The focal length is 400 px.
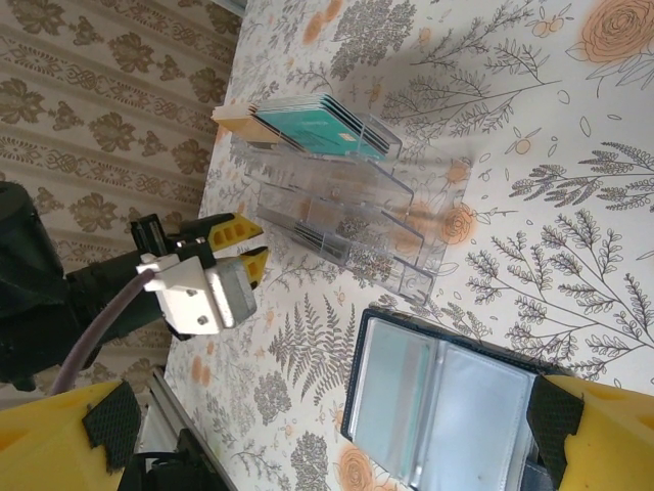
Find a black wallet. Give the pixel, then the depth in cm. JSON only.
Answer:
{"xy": [450, 409], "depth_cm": 24.1}

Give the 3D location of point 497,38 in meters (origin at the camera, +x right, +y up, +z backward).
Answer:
(0.116, 0.143, -0.274)

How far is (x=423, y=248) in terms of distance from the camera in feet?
0.96

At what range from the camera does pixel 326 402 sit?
0.35 m

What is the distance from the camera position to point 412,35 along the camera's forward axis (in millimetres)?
345

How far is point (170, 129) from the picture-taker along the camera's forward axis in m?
0.73

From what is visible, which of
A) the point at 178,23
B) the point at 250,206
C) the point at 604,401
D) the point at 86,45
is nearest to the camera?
the point at 604,401

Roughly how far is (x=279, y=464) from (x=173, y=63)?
0.68 meters

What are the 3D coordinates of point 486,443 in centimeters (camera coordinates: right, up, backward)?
(8.6, -10.9, -21.8)

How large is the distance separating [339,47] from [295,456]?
0.42 metres

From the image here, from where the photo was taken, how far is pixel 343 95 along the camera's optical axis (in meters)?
0.41

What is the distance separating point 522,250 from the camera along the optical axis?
233 mm

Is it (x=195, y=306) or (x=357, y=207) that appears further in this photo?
(x=357, y=207)

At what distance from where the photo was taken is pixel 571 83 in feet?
0.75

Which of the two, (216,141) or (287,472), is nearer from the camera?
(287,472)

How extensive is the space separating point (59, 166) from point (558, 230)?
71.3cm

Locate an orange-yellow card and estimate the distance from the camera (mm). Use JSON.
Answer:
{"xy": [233, 125], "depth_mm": 331}

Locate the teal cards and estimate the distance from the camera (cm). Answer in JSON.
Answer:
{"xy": [317, 128], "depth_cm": 24.6}

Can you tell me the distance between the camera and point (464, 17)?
0.989 ft

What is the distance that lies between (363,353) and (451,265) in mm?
98
